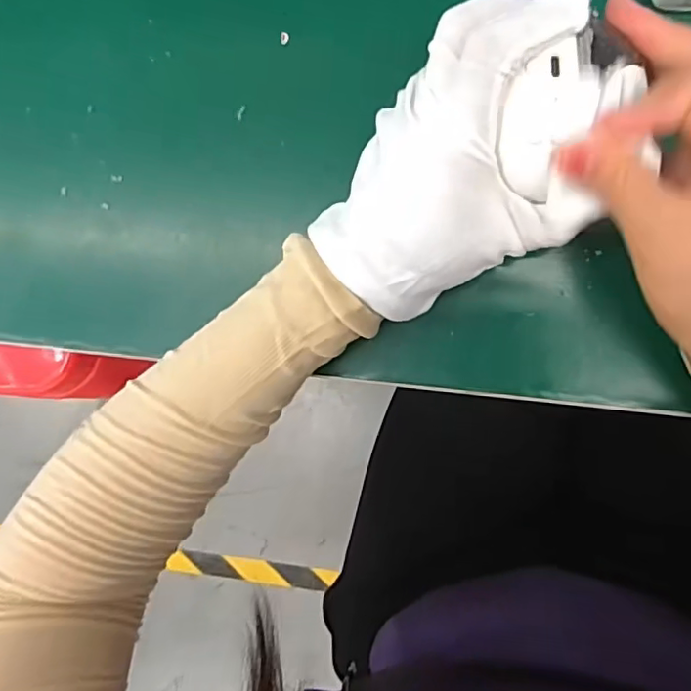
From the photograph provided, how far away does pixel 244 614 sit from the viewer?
45.66 inches

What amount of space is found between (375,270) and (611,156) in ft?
0.325

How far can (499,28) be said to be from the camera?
7.09 inches

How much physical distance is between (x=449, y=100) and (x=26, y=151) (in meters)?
0.247

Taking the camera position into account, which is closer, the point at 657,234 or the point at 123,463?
the point at 657,234

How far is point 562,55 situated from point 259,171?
0.168 m

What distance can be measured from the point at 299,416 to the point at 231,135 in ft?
2.545

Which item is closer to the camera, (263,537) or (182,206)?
(182,206)

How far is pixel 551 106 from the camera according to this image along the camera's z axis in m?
0.190

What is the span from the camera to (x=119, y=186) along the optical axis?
1.045ft

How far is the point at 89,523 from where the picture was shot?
266mm

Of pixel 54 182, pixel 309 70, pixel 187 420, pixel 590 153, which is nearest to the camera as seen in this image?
pixel 590 153

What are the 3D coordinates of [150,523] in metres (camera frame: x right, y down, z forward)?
(-0.080, 0.073, 0.272)

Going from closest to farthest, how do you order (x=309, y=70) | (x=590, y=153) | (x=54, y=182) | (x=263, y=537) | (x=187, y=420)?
(x=590, y=153) < (x=187, y=420) < (x=309, y=70) < (x=54, y=182) < (x=263, y=537)

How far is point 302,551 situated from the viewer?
112.3 cm

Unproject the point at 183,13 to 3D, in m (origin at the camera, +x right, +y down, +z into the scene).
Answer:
(-0.086, -0.183, 0.305)

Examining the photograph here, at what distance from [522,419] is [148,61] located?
38.5cm

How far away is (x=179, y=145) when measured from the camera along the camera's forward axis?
30.9cm

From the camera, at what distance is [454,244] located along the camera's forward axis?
225 mm

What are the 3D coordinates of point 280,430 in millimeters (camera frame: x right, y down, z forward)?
(-102, 140, 1062)

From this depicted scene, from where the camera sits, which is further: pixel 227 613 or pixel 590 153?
pixel 227 613

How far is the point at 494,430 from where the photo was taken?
0.502 metres

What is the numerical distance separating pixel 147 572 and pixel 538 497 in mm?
316
